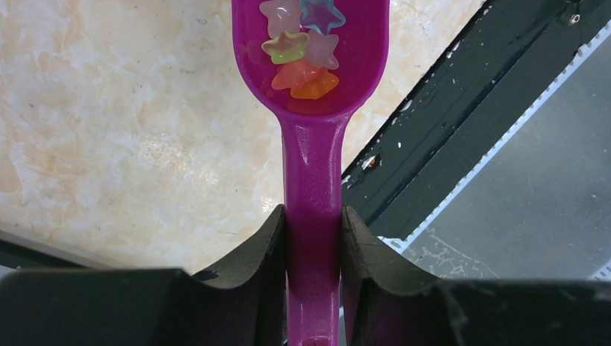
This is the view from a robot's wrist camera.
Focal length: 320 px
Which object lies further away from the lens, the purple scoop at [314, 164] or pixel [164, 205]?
pixel [164, 205]
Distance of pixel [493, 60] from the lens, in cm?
about 30.0 cm
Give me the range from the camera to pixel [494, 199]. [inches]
about 14.9 in
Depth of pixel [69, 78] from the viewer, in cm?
about 24.0 cm
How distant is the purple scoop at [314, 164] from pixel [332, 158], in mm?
about 7 mm
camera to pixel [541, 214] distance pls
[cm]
about 40.9 cm
